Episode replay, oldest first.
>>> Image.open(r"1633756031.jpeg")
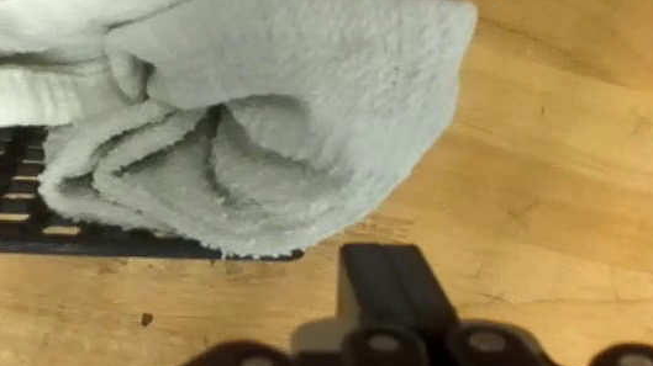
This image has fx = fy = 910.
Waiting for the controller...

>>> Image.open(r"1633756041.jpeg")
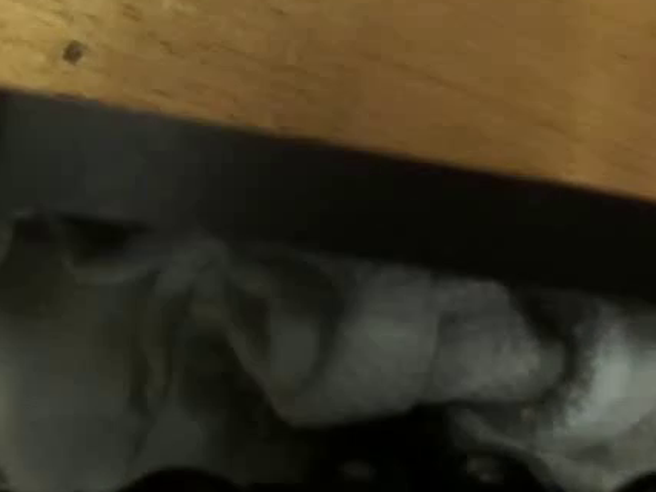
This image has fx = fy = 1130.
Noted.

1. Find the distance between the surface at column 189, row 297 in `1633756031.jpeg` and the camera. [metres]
0.390 meters
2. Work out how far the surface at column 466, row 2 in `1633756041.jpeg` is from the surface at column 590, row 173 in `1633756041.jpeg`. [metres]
0.048 meters
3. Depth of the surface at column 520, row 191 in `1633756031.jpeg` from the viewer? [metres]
0.403 meters
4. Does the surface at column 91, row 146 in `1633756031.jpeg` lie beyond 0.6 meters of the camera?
no
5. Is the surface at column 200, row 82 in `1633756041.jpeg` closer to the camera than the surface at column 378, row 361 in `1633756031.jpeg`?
no
